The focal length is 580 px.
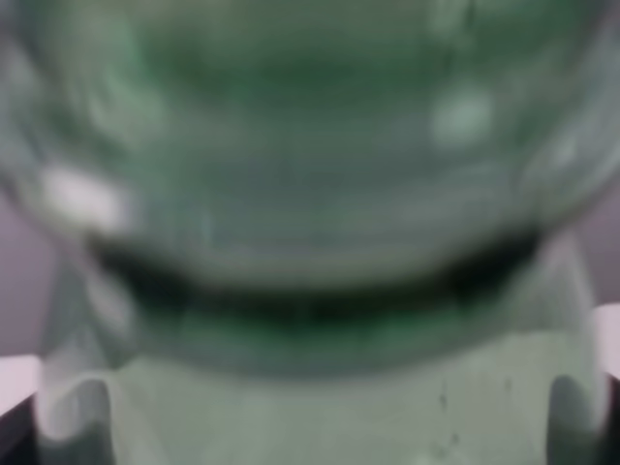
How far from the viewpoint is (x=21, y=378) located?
27.2 cm

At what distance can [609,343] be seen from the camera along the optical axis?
10.81 inches
